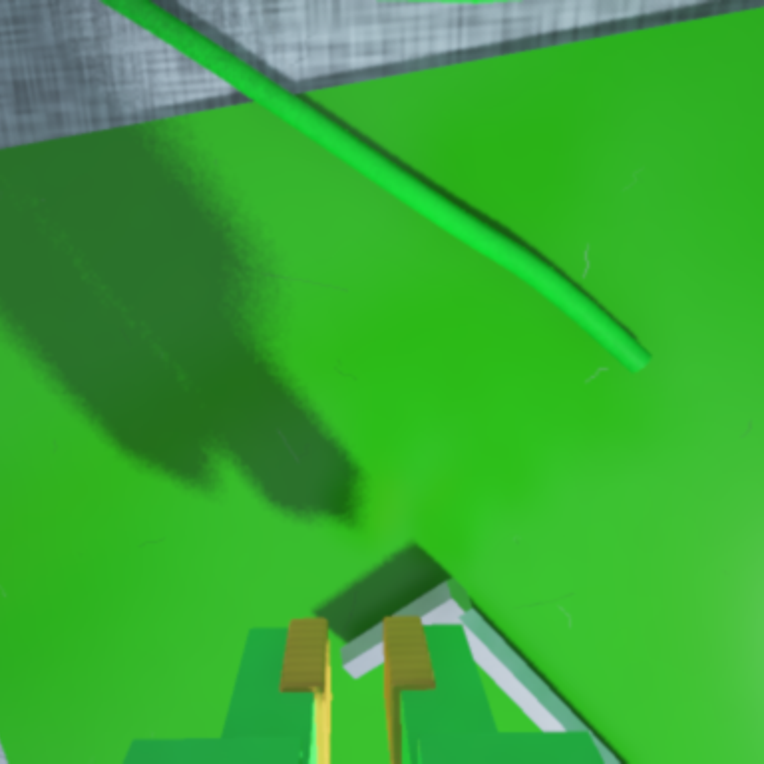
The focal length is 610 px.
How much should the claw move across and up or down to aim at point (587, 699)? (in centimetres)

The move is 5.3 centimetres right and 2.0 centimetres down.

In which direction and by how much should the end effector translate sideways to align with the hex key? (in centimetres)

Estimate: 2.8 centimetres right.

If you want to line up with point (554, 673), is it a left or a right move?

Right, that's it.

